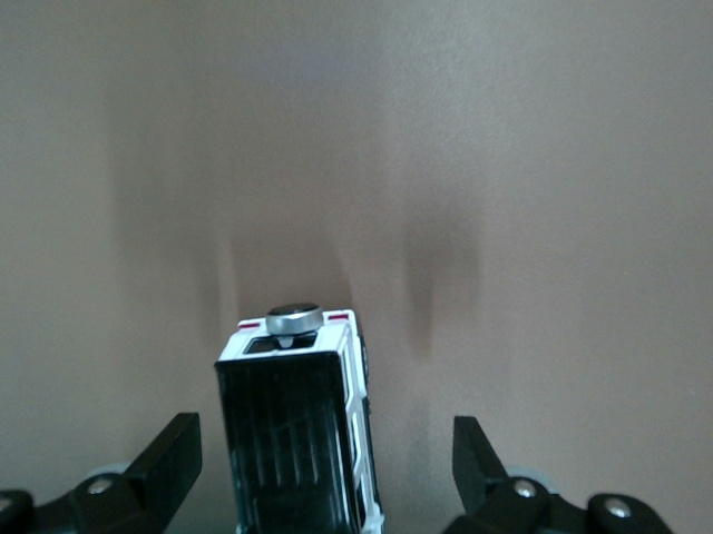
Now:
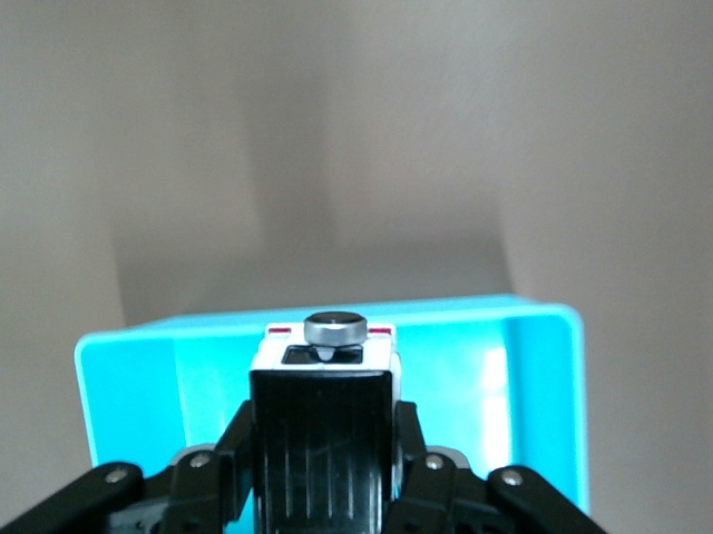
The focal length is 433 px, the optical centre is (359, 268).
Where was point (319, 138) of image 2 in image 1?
[179, 392]
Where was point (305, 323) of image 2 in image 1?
moved
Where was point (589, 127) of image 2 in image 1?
[652, 443]
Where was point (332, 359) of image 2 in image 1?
moved
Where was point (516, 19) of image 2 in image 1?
[554, 243]
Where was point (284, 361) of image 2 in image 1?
moved
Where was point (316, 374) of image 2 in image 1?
moved
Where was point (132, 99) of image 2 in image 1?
out of view
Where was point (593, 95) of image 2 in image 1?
[666, 391]
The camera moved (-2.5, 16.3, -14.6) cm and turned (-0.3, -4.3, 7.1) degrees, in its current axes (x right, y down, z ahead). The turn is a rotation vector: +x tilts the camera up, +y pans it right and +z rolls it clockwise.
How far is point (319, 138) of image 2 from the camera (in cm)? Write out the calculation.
In image 1: (179, 392)
Lens distortion: small
Corrected for the turn = (179, 392) rotated by (0.3, 4.3, -7.1) degrees = (232, 405)
Parallax in y = 405 - 138 = 267 px
Pixels from centre = 405 - 268 = 137 px
Depth = (focal length * move down - pixels from centre * move ahead) / parallax = (433 * 16.3 - 137 * (-14.6)) / 267 = (7057.9 - (-2000.2)) / 267 = 9058.1 / 267 = 33.9 cm
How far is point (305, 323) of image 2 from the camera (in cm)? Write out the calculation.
In image 1: it moved, so can't triangulate
Depth ~ 14.4 cm
